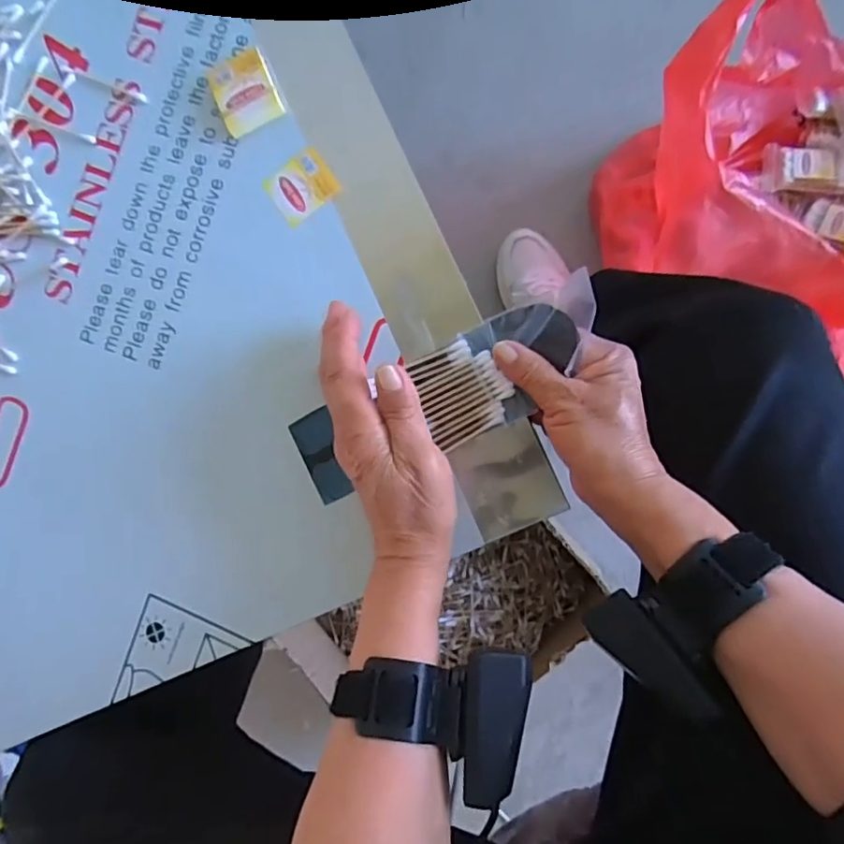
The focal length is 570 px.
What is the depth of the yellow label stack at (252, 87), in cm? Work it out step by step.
Edges: (228, 57), (261, 127)
Real span ≈ 5.3 cm
Span in pixels = √((261 − 228)² + (127 − 57)²) = 77 px
Distance = focal length × real span / span in pixels = 570 × 5.3 / 77 = 39.2 cm
